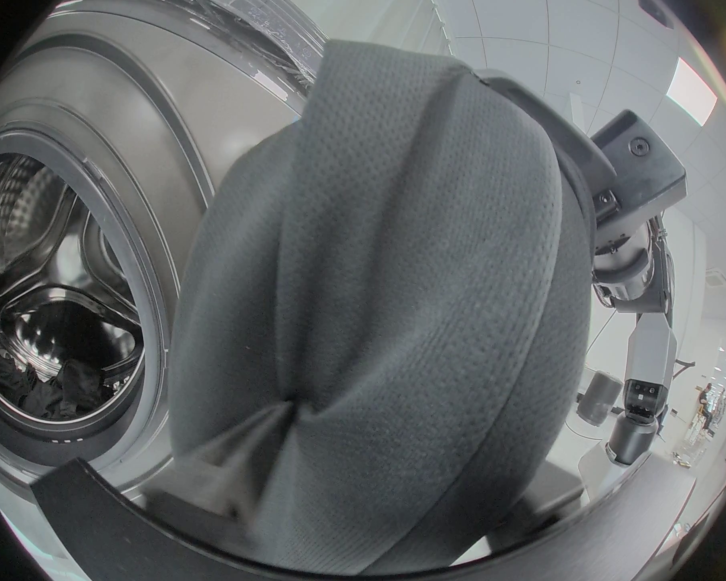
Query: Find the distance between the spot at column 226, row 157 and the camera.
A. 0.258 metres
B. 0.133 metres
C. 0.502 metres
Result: B
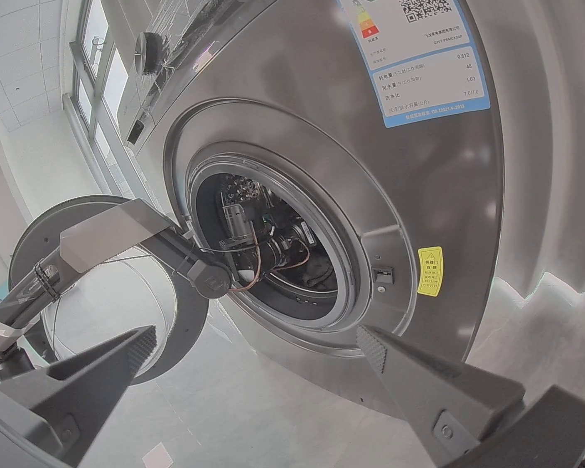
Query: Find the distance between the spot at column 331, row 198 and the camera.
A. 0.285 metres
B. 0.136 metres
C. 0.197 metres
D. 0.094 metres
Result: C
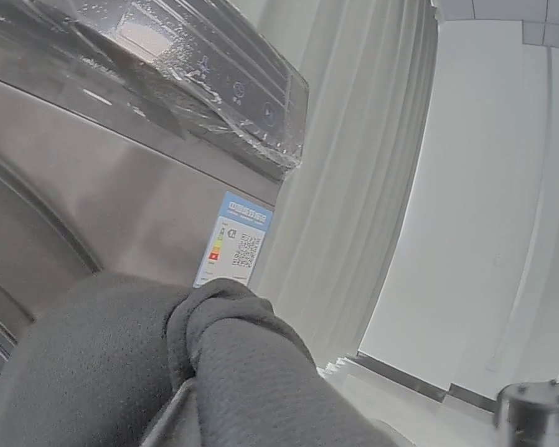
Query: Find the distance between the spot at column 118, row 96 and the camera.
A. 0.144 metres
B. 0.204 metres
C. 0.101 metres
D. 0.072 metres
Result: A
